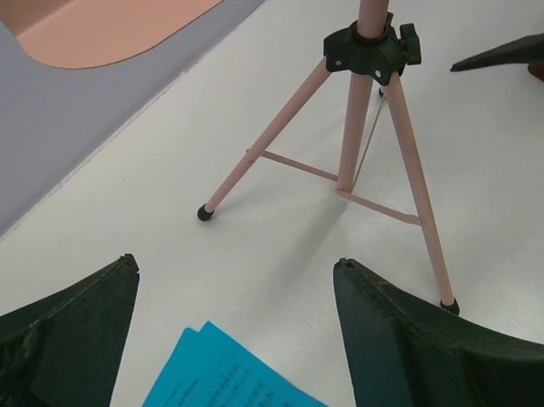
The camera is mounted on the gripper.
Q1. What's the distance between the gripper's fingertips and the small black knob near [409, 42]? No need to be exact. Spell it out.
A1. Twenty-five centimetres.

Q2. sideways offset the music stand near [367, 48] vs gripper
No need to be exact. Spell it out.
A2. Nine centimetres right.

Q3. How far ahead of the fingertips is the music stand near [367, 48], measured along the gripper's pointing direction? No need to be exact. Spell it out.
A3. Twenty-one centimetres.

